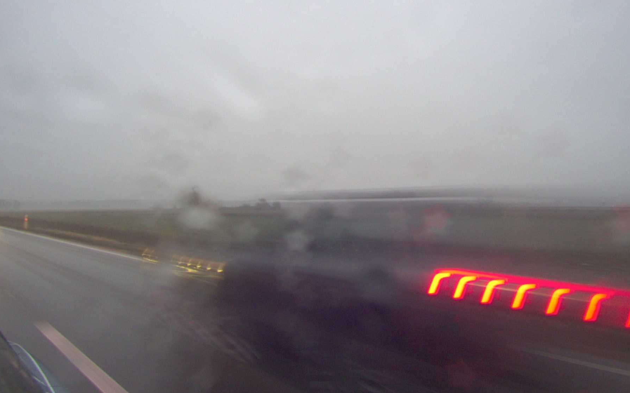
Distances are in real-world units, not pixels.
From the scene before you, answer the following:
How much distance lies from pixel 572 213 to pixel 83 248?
54.3 ft

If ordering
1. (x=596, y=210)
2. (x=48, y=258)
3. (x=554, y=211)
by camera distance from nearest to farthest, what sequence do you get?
(x=596, y=210)
(x=554, y=211)
(x=48, y=258)

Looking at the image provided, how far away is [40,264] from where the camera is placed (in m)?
9.53

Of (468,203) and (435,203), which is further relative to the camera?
(468,203)

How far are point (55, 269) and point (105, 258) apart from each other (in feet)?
7.82

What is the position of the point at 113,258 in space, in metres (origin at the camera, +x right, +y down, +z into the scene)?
(-6.28, 1.89, 10.98)

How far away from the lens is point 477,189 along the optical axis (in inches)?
83.1

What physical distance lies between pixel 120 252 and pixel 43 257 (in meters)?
2.31

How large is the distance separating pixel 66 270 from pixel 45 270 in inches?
18.9

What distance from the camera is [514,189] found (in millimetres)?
1971

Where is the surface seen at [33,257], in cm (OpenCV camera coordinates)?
(-881, 187, 1107)

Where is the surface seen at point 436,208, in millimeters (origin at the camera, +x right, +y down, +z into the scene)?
(750, 73, 2144)

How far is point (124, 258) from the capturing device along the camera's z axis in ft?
36.2

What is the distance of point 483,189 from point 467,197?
18 cm

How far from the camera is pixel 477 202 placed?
202cm

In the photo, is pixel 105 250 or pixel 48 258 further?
pixel 105 250

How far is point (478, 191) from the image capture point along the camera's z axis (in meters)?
2.09

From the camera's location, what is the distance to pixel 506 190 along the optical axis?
6.50 ft

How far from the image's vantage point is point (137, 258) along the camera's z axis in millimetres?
11550

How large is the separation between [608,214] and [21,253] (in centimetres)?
1524

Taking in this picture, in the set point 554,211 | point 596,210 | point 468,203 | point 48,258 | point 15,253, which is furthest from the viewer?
point 15,253

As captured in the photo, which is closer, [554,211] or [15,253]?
[554,211]

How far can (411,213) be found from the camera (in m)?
2.20
